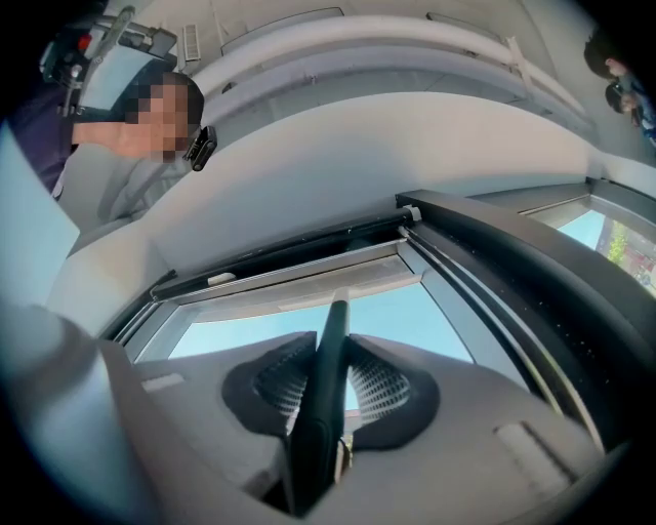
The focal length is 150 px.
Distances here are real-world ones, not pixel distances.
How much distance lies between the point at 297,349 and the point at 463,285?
158 mm

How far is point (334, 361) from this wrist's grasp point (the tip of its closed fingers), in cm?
2.2

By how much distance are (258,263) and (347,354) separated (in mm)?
240

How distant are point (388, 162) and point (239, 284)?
0.42 metres

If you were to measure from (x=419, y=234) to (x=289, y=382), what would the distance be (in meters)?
0.23

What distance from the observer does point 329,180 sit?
33.4 cm

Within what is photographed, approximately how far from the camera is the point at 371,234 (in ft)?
0.84

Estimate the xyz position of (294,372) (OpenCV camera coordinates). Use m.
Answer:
(-0.021, 0.066, 0.078)

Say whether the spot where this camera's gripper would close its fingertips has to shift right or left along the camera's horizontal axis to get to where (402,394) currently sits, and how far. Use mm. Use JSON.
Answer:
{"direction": "right", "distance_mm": 39}

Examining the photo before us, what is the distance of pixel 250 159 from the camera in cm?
30.5

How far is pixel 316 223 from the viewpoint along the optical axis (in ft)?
1.25

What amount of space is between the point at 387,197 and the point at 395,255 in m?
0.15

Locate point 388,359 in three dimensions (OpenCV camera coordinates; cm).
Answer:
(3.0, 5.1, 6.9)

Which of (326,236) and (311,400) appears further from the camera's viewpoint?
(326,236)

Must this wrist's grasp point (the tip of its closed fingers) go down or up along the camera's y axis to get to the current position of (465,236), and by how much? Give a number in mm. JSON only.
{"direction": "up", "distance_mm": 81}

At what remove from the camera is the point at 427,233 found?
0.663 ft

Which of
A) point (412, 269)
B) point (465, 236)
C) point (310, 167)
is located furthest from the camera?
point (310, 167)

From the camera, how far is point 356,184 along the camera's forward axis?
0.34 m

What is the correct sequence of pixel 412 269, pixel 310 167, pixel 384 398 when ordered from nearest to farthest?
pixel 384 398 < pixel 412 269 < pixel 310 167

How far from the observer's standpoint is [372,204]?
1.180 feet

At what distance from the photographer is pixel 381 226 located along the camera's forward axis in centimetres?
25.1

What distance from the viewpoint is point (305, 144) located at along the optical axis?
0.965 feet

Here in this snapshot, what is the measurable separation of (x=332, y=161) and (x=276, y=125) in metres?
0.15

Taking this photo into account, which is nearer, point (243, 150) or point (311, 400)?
point (311, 400)

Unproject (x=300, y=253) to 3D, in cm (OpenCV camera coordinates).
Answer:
(-5.2, -1.2, 26.9)

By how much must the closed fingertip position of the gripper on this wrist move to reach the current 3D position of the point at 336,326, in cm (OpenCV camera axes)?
(1.2, 0.0, 1.2)

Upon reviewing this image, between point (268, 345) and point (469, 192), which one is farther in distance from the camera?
point (469, 192)
